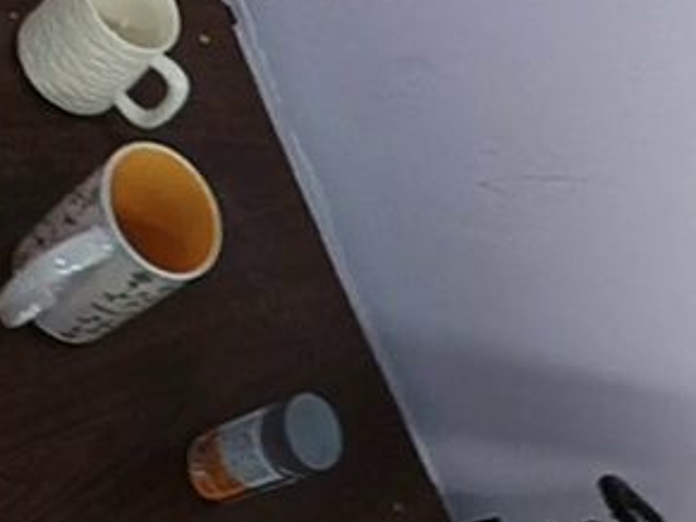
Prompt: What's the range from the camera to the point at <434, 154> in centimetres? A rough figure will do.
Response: 79 centimetres, roughly.

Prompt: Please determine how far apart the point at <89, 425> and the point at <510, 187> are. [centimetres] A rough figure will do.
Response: approx 44 centimetres

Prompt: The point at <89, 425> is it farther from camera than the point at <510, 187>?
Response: No.

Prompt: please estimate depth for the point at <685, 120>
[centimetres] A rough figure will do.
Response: It's roughly 65 centimetres from the lens.

